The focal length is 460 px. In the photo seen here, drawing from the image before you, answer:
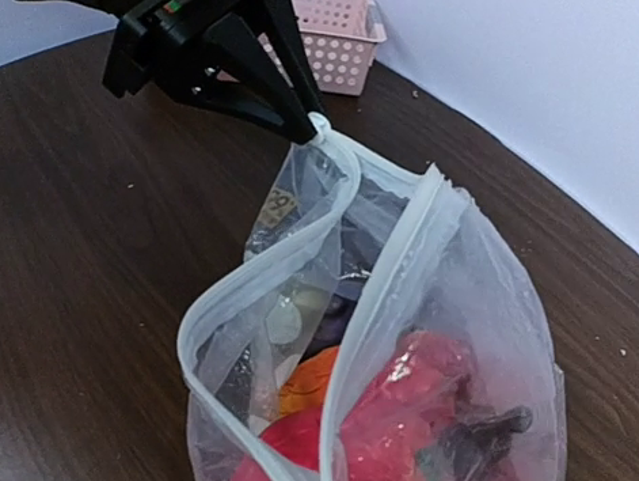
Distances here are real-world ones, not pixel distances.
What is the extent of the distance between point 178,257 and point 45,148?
0.698 ft

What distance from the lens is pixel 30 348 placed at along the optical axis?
27.2 centimetres

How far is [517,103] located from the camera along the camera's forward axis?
54.0 centimetres

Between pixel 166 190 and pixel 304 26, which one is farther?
pixel 304 26

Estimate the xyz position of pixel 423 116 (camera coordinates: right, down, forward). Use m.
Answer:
(0.129, -0.157, 0.554)

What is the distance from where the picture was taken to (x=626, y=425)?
0.30 meters

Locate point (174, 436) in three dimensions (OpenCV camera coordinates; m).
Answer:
(-0.090, 0.118, 0.254)

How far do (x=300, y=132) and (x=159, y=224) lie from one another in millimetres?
188

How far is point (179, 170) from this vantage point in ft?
1.36

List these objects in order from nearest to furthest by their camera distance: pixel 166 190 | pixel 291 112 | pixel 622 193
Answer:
1. pixel 291 112
2. pixel 166 190
3. pixel 622 193

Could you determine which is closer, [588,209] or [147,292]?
[147,292]

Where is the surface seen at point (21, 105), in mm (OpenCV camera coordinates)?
(-357, -167, 458)

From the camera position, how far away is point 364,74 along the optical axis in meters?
0.53

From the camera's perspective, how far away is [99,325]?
0.967 ft

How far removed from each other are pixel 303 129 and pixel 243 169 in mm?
210

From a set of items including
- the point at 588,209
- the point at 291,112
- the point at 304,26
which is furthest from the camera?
the point at 304,26

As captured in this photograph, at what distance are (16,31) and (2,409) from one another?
54.8 centimetres

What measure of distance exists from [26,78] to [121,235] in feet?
1.13

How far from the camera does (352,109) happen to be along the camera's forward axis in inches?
21.01

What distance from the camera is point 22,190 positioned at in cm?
36.7

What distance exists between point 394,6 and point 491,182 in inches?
12.78

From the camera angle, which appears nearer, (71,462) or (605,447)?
(71,462)

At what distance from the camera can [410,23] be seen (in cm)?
61.1
